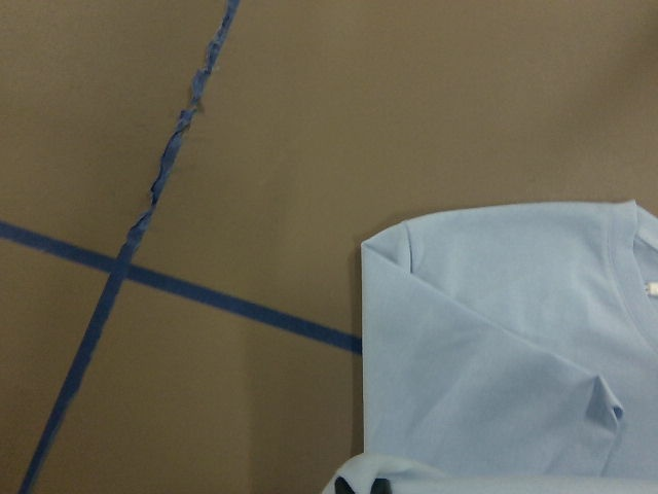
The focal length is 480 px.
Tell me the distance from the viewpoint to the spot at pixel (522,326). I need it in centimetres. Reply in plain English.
The spot at pixel (522,326) appears at a camera distance of 30.9 centimetres.

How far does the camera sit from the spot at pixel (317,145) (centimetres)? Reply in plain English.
Along the camera's viewing axis, the spot at pixel (317,145) is 33.1 centimetres out.

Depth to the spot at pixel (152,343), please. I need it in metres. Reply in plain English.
The distance between the lens and the spot at pixel (152,343) is 0.296 metres.

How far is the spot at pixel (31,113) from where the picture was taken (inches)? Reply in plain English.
From the lens, the spot at pixel (31,113) is about 12.7 inches away.

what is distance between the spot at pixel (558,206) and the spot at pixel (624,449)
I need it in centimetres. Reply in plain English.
The Euclidean distance from the spot at pixel (558,206) to the spot at pixel (624,449) measures 16.1 centimetres.

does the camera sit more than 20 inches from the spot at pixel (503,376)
No

